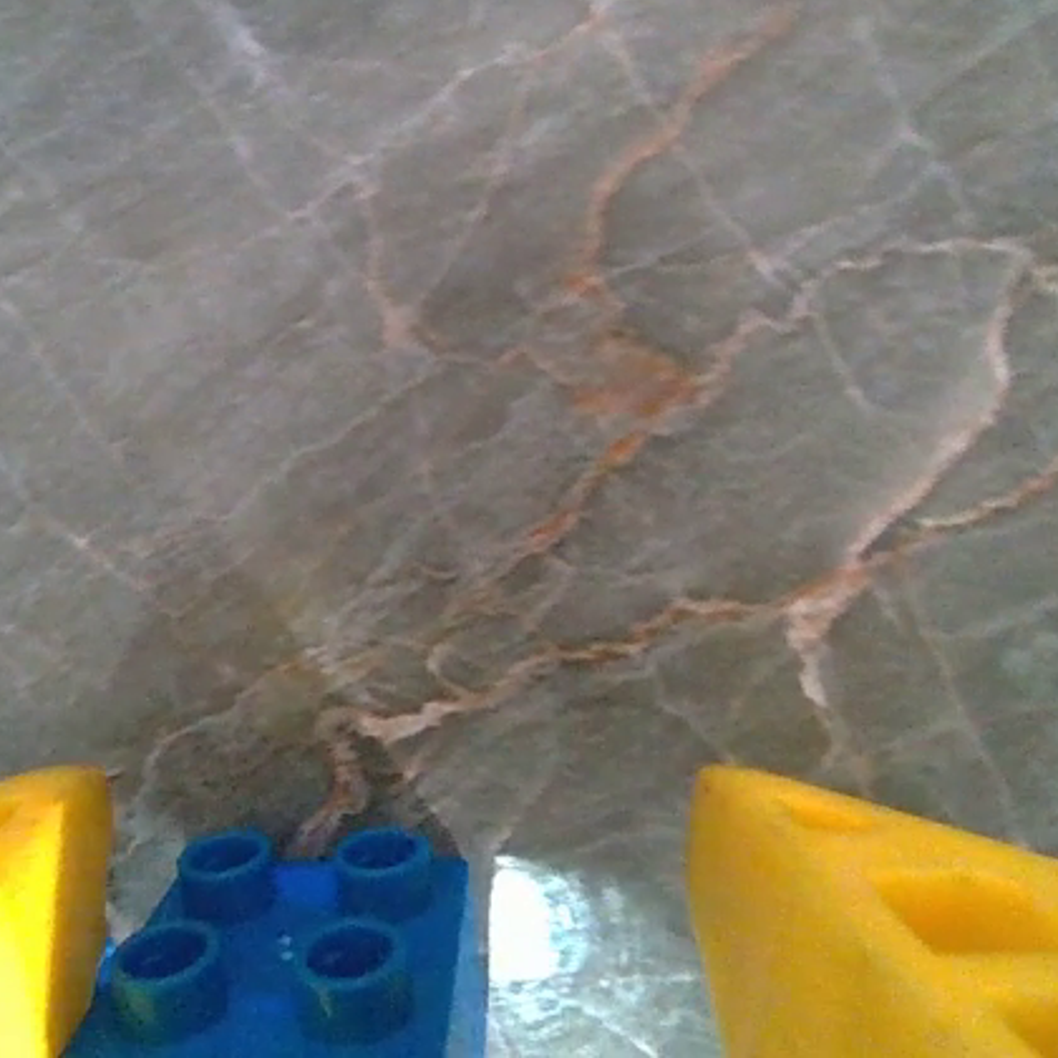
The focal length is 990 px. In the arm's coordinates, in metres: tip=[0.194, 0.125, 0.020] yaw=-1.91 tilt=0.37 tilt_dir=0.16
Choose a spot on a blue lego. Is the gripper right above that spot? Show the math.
Blue lego: at (346, 955)
Spot straight below the gripper: (417, 774)
Offset right in the image ≈ -0.003 m
Offset up in the image ≈ -0.007 m
Image right, in the arm's axes = (cos(yaw), sin(yaw)) = (cos(-1.91), sin(-1.91)) = (-0.333, -0.943)
Image up, in the arm's axes = (-sin(yaw), cos(yaw)) = (0.943, -0.333)
Move = offset right × image right + offset up × image up = -0.003 × (-0.333, -0.943) + (-0.007) × (0.943, -0.333) = (-0.006, 0.005) m
New position = tip + move = (0.194, 0.125) + (-0.006, 0.005) = (0.188, 0.130) m
Length of the move = √((-0.006)² + 0.005²) = 0.008 m
Lined up (within 0.02 m)? 0.008 < 0.02, so yes
